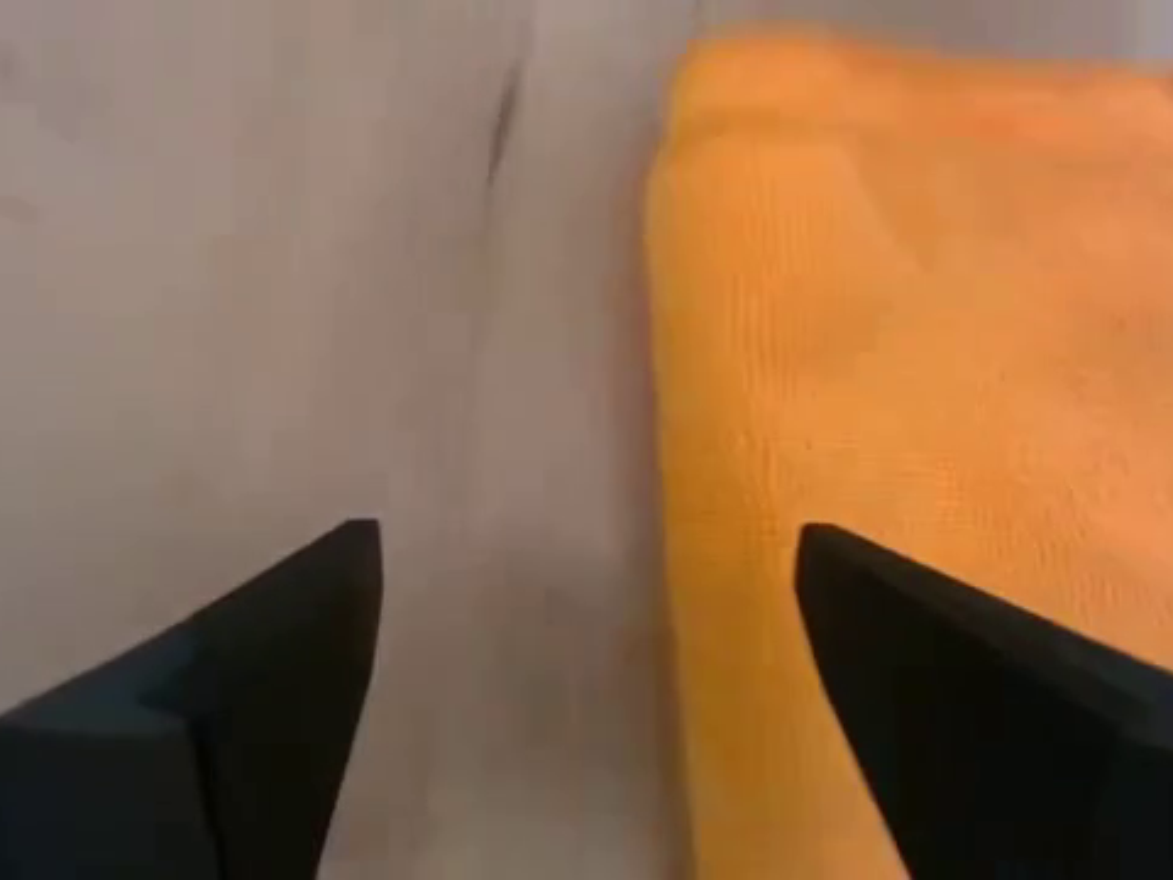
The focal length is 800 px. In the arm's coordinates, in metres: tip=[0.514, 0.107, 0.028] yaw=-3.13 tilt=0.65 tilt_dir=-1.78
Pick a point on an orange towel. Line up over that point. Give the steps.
Orange towel: at (971, 240)
Going straight down, the gripper lands at: (538, 596)
Gap right in the image: about 0.083 m
Gap up in the image: about 0.068 m
Image right, in the arm's axes = (cos(yaw), sin(yaw)) = (cos(-3.13), sin(-3.13)) = (-1.000, -0.012)
Image up, in the arm's axes = (-sin(yaw), cos(yaw)) = (0.012, -1.000)
Move = gap right * image right + gap up * image up = 0.083 * (-1.000, -0.012) + 0.068 * (0.012, -1.000) = (-0.082, -0.069) m
Goal = tip + move = (0.514, 0.107) + (-0.082, -0.069) = (0.432, 0.038) m
Length of the move = sqrt((-0.082)^2 + (-0.069)^2) = 0.107 m
Lined up already (within 0.02 m)? 0.107 >= 0.02, so no
